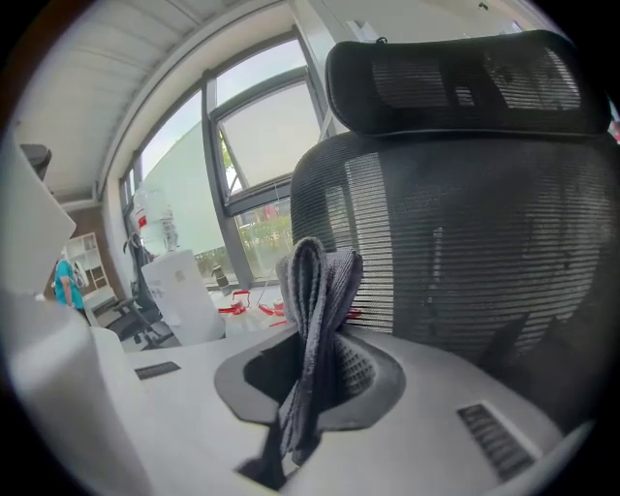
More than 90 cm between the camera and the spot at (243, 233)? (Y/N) Y
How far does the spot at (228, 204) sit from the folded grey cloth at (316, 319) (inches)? It comes to 48.1 in.
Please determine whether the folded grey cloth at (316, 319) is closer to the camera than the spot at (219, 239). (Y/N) Y
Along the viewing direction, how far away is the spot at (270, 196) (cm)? I'd estimate 96.6 cm.
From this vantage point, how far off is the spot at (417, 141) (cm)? 10.6 cm from the camera.
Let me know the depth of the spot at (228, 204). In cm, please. It's 102.5 cm away.
